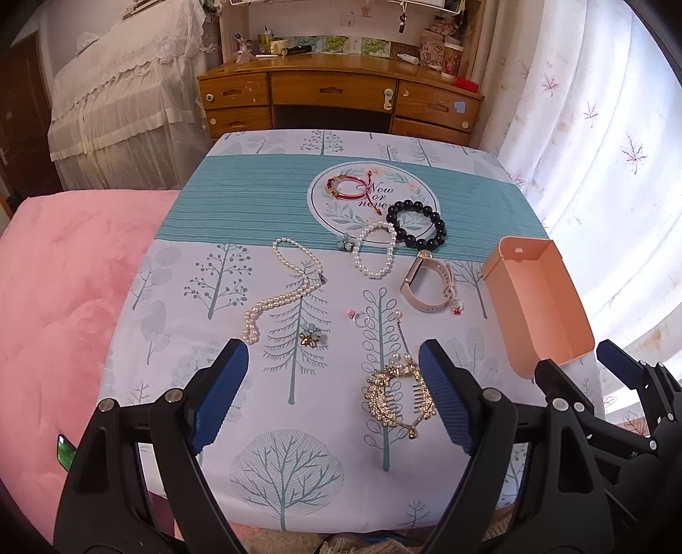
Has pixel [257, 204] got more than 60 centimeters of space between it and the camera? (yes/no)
No
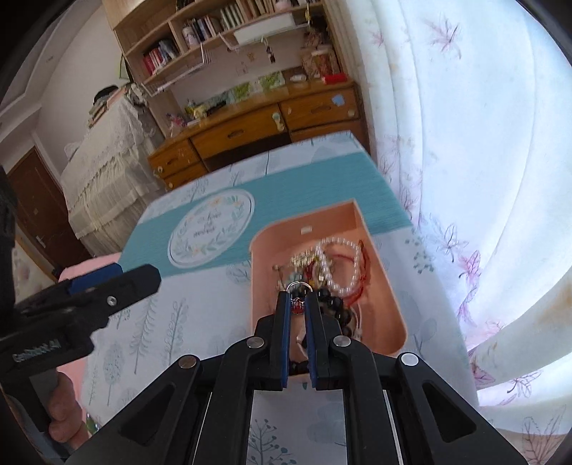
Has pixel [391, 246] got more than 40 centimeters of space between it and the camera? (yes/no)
No
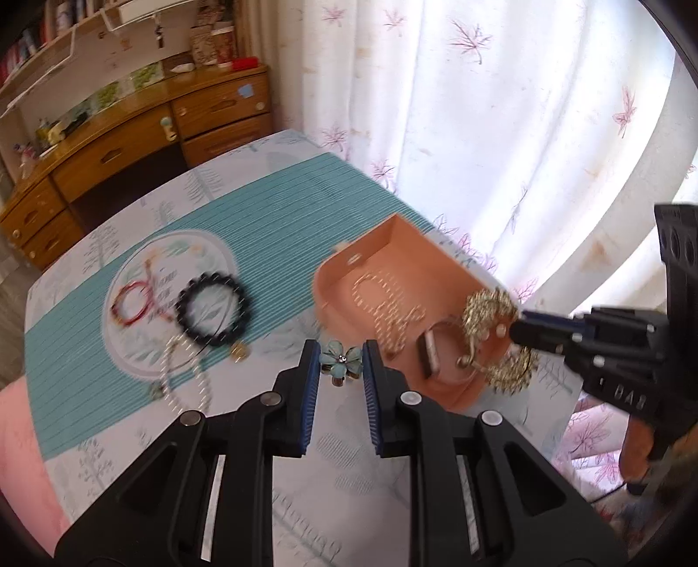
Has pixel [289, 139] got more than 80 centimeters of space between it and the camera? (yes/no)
No
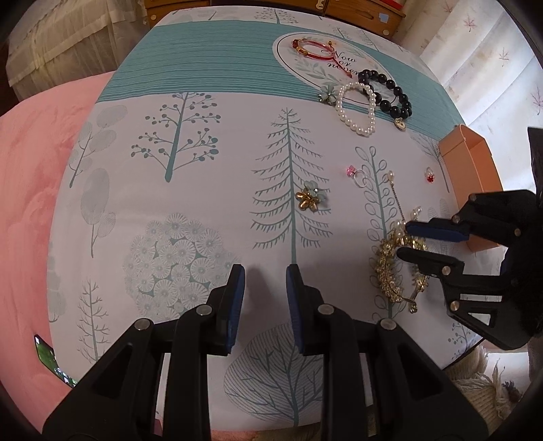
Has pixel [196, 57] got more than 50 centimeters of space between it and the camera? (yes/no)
No
